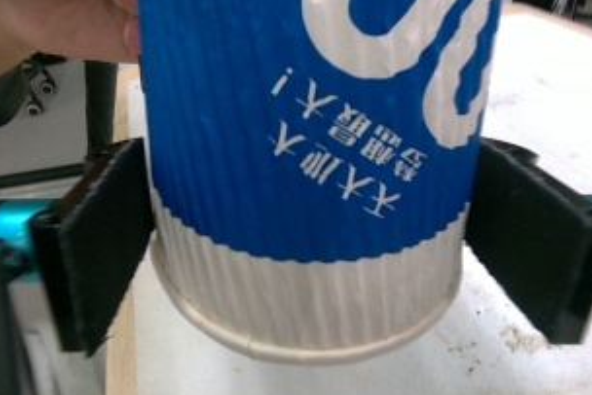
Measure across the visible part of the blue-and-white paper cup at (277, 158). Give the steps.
True size ≈ 6.9 cm
Endpoints: (150, 158), (476, 158)
Size in the image = 476 - 150 = 326 px
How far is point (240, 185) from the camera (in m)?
0.08
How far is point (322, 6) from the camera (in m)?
0.07
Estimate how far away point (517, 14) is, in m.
0.54
